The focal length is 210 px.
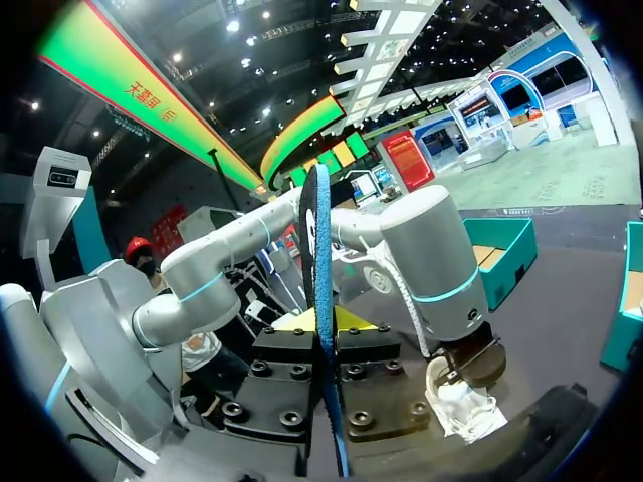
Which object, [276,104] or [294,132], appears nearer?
[276,104]

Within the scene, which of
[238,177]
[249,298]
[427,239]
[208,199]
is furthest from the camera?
[238,177]

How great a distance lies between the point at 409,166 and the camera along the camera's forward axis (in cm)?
701.9

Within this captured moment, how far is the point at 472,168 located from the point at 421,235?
7104 millimetres

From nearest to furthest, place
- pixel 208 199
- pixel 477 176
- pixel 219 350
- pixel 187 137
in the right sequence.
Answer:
pixel 219 350 → pixel 477 176 → pixel 187 137 → pixel 208 199

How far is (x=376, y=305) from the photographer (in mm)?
889

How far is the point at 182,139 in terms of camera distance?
15.641ft

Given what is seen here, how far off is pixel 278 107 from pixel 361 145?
131.75 inches

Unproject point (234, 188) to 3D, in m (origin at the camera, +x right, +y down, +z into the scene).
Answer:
(-3.531, -1.654, 7.590)

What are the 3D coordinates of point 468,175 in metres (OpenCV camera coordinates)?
(3.995, -1.566, 4.857)

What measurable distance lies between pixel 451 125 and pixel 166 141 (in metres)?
9.937

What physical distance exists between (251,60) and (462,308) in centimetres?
641.3

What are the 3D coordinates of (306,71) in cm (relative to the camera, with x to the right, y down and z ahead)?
(-60.3, -501.2, 531.9)

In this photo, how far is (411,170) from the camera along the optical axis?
23.030 feet

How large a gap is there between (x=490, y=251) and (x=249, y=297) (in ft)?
7.620

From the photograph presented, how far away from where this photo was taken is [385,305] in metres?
0.842

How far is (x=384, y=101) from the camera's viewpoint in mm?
7500

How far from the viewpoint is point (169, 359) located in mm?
375

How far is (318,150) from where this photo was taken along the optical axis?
7.962 m

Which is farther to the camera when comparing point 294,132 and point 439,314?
point 294,132

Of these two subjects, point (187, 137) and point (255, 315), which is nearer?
point (255, 315)

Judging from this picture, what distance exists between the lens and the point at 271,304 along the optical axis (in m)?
2.596

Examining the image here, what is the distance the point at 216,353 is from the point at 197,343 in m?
0.160
